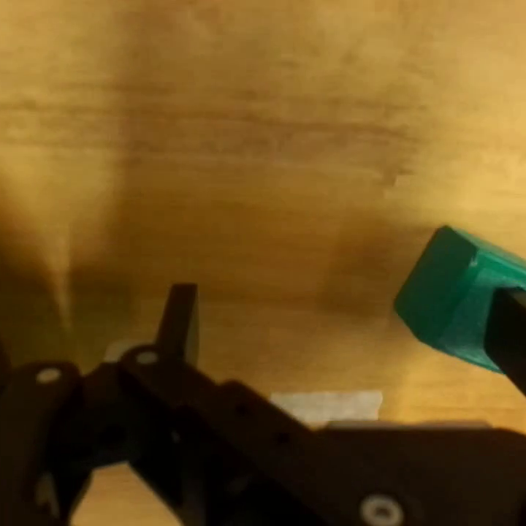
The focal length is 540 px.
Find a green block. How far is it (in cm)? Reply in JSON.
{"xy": [465, 267], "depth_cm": 15.3}
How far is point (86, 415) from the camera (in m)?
0.11
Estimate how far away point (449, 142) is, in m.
0.16
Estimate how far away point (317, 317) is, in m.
0.18
